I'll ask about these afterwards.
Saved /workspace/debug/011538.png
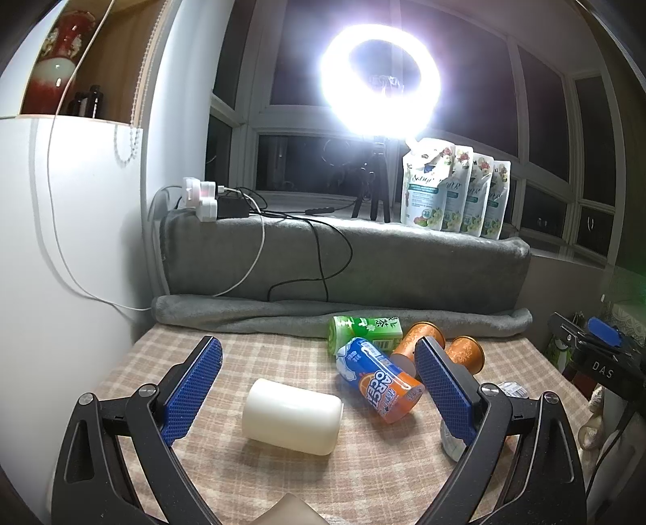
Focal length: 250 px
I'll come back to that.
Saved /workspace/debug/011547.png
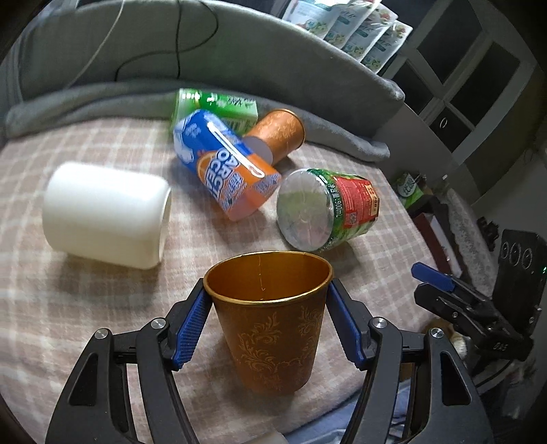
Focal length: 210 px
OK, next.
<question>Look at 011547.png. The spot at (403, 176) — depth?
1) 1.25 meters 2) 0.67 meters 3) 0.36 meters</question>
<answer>2</answer>
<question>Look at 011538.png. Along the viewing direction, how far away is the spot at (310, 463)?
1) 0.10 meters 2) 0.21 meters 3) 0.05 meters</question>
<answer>2</answer>
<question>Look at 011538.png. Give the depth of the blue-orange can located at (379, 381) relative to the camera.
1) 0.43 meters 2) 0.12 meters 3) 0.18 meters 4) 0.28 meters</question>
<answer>4</answer>
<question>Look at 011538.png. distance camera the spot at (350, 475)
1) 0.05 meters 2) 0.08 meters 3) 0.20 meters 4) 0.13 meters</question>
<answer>3</answer>
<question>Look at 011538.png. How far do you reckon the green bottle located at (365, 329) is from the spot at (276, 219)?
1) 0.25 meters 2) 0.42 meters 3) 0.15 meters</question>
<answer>1</answer>
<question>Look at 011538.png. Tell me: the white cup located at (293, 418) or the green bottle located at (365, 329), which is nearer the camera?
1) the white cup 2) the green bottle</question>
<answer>1</answer>
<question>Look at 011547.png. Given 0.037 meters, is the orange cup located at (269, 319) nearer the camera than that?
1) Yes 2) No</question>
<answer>2</answer>
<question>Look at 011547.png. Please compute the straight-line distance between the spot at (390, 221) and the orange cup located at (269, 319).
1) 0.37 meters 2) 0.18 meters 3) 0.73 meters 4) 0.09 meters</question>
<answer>1</answer>
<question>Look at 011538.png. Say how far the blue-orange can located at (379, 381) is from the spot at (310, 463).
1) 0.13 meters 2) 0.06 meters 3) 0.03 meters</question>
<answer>1</answer>
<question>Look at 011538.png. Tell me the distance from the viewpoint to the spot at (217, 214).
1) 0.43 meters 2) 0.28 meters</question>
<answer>1</answer>
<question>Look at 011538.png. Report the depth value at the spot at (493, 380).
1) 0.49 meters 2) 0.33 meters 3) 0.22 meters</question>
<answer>2</answer>
